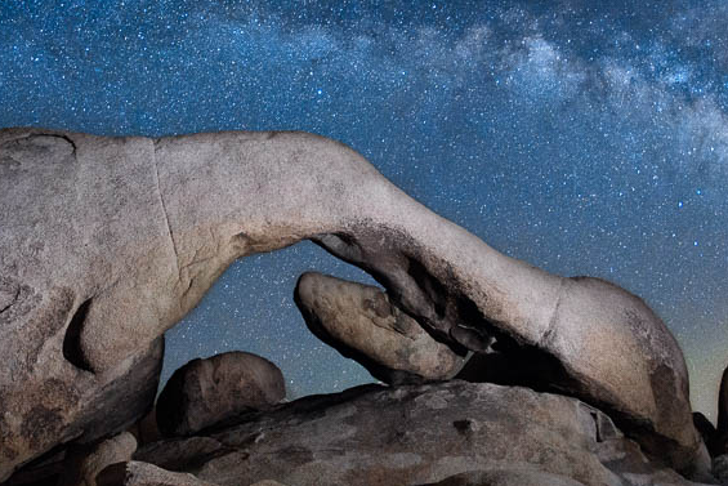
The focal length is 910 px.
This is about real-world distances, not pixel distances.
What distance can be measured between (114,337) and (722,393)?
6.49 metres

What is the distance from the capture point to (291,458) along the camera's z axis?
24.3ft

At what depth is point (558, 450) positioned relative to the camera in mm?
8308

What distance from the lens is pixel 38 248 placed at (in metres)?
7.13

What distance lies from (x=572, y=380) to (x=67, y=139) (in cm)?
517

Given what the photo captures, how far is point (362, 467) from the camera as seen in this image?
747 cm

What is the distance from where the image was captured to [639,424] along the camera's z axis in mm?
9025

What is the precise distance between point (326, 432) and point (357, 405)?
22.7 inches

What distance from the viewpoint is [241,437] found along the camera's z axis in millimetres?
7863

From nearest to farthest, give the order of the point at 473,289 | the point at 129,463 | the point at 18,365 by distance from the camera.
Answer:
the point at 129,463 < the point at 18,365 < the point at 473,289

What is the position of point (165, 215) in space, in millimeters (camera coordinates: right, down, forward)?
(-1687, -229, 7567)

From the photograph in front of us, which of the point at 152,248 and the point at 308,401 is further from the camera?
the point at 308,401

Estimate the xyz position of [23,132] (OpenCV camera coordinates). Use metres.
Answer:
(-3.04, -0.99, 7.83)

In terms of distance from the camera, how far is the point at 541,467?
8.12 m

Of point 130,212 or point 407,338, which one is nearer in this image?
point 130,212

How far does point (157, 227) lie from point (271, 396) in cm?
260

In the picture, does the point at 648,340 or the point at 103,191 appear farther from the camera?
the point at 648,340

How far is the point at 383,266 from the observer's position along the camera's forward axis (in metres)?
8.52

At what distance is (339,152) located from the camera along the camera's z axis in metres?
8.38

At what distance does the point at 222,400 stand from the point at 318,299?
140 centimetres

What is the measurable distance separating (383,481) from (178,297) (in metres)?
2.26

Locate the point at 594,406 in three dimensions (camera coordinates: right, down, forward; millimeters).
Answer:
(2185, 1565, 8977)

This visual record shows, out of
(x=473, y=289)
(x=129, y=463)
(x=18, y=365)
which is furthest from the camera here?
(x=473, y=289)
